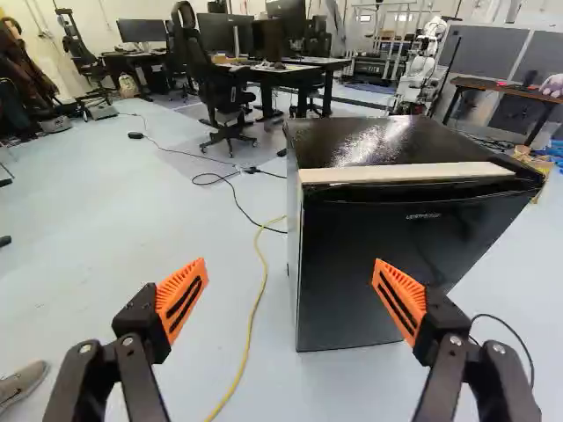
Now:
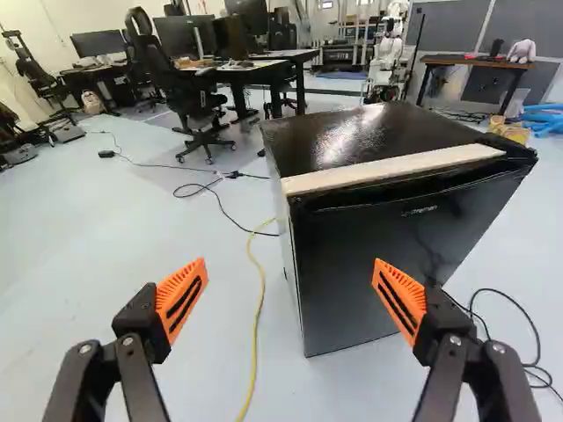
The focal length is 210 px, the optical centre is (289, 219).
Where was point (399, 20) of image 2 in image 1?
[434, 40]
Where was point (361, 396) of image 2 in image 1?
[346, 399]
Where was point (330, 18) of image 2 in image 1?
[366, 30]
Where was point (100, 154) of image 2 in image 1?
[130, 134]
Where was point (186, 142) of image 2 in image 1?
[211, 134]
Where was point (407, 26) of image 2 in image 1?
[442, 47]
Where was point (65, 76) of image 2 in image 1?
[106, 57]
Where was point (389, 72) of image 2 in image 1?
[417, 90]
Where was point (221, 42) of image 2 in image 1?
[257, 43]
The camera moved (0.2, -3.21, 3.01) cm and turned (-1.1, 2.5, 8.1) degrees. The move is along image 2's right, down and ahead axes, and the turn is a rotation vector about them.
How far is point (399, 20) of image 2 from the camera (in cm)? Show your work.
Same point in image 1: (434, 40)
Lens distortion: too large to triangulate
Depth by eye ≈ 201.4 cm
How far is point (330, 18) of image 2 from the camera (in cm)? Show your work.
Same point in image 1: (366, 30)
Lens distortion: small
With the camera's turn undone = (366, 30) rotated by (1.1, -2.5, -8.1) degrees = (329, 17)
Shift in x = 329 - 330 = -1 px, too small to triangulate
Depth by eye ≈ 495.5 cm
